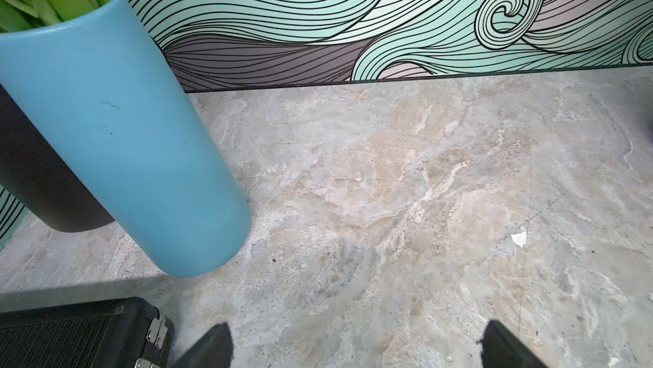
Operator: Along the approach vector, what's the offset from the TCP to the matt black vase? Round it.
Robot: 17 centimeters more.
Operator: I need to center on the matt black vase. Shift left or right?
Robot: Left, no doubt.
